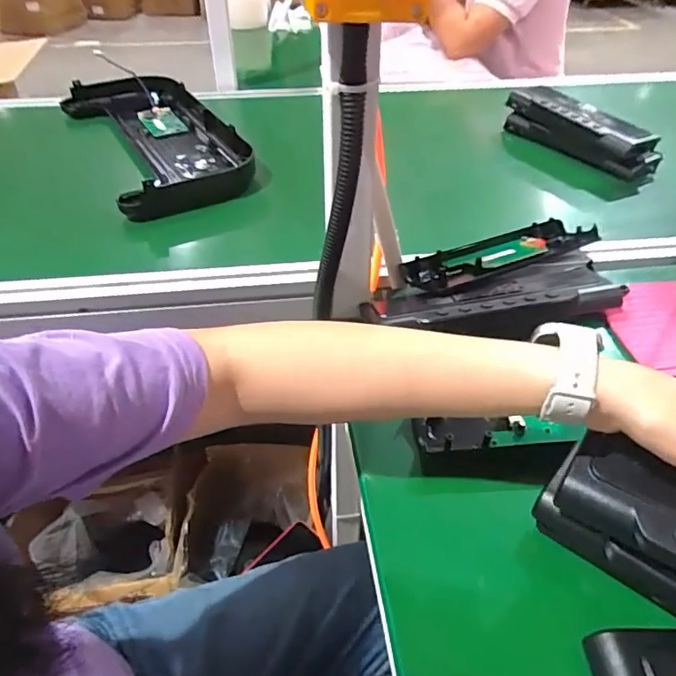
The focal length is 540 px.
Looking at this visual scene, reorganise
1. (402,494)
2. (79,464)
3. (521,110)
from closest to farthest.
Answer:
(79,464)
(402,494)
(521,110)

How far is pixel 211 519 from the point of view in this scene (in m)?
1.131

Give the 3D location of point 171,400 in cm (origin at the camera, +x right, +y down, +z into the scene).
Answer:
(-9.6, 3.6, 31.0)

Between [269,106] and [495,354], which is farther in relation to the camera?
[269,106]

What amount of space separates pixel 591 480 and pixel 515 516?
7.1 centimetres

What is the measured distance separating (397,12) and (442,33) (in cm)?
117.9

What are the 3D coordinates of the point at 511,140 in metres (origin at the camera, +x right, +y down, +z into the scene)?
(0.311, -0.354, 0.960)

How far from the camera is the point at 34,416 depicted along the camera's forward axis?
0.252 metres

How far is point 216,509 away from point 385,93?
945 millimetres

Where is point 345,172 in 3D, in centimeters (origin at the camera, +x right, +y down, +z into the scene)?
(0.7, -14.6, 47.4)

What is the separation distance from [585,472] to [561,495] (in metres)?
0.021

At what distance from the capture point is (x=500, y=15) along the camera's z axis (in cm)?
121.9

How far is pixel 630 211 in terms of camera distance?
0.754m

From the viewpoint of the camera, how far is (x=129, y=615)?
1.719 ft

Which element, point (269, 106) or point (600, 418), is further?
point (269, 106)

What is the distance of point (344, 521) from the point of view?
0.823m

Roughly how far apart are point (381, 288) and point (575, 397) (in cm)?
33.8

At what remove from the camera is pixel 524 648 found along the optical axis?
32.4cm

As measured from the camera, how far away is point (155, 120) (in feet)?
3.122

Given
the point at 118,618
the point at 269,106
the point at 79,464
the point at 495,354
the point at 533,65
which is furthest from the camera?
the point at 533,65

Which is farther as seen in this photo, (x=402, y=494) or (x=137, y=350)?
(x=402, y=494)

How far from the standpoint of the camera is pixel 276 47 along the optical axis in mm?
1536

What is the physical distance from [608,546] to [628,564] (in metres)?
0.015
